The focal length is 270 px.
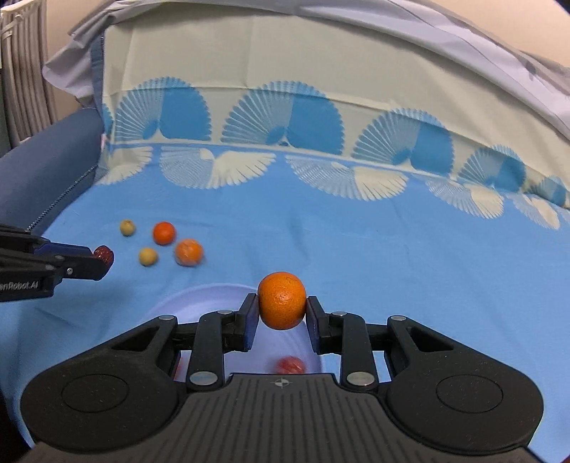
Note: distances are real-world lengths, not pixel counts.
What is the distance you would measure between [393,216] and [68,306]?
544mm

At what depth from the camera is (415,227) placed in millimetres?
430

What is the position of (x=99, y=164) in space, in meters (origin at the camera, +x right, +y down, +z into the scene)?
(-0.458, -0.186, 0.530)

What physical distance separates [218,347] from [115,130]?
688 millimetres

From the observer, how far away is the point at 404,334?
0.08 metres

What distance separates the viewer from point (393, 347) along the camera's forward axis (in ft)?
0.26

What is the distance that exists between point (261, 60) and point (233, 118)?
15.0 centimetres

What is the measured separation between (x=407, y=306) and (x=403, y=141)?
42.4 centimetres

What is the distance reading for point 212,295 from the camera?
0.963 feet

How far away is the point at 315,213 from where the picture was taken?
447 millimetres

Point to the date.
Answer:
(103, 253)

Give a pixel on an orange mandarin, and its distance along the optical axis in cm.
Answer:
[281,299], 14.0 cm

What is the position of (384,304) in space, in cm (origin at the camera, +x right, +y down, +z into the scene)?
(12.8, 8.2, 31.2)

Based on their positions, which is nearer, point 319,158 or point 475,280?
point 475,280

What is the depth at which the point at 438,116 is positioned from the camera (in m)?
0.51

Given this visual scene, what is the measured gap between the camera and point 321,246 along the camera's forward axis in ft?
1.27

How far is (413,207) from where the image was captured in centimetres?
47.7

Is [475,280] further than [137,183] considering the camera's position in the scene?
No

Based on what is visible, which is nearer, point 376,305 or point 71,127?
point 376,305
